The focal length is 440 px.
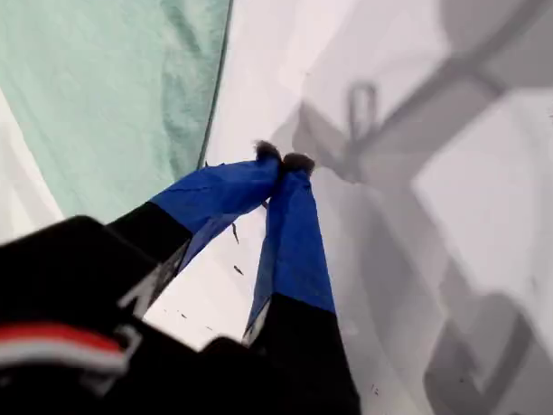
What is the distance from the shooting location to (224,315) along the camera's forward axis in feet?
0.793

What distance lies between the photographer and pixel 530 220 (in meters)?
0.136

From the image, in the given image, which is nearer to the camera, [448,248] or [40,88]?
[448,248]

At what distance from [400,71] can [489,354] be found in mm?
101

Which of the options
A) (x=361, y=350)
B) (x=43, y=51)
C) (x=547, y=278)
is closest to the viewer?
(x=547, y=278)

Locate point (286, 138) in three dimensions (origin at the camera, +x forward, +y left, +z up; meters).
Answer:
(0.186, -0.004, 0.029)

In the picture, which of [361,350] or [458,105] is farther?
[361,350]

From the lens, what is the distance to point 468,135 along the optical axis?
0.141 meters

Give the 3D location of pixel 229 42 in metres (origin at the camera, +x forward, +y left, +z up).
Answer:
(0.192, 0.020, 0.071)

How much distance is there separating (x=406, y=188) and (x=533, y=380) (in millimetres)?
75

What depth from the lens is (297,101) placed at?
0.177 m

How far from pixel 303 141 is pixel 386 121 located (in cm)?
3.7

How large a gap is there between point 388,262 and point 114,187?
188 mm

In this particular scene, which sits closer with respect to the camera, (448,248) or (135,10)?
(448,248)

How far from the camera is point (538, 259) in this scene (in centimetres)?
13.8

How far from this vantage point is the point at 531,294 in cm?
14.1

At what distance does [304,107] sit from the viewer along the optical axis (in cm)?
17.6

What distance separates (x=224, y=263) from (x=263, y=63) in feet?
0.342

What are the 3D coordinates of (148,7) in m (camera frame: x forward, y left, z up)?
(0.215, 0.062, 0.096)

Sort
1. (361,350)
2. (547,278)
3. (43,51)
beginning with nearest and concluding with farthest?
1. (547,278)
2. (361,350)
3. (43,51)

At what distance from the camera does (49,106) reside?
12.79 inches

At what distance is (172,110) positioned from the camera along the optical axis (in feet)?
0.729

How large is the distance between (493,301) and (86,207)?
0.872ft
